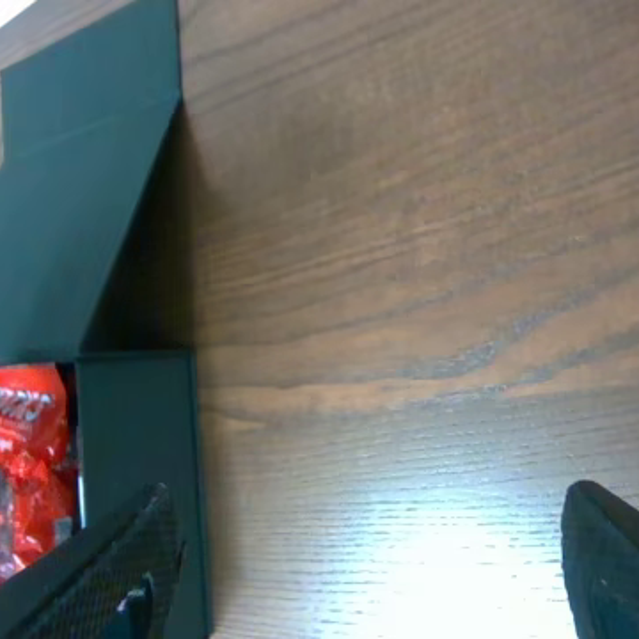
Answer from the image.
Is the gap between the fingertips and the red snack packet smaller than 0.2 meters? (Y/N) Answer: N
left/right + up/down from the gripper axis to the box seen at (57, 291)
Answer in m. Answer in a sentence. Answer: Move 0.176 meters left and 0.052 meters down.
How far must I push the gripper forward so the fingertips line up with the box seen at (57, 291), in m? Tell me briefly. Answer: Estimated 0.232 meters.
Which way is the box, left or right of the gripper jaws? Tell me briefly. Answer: Hmm, left.
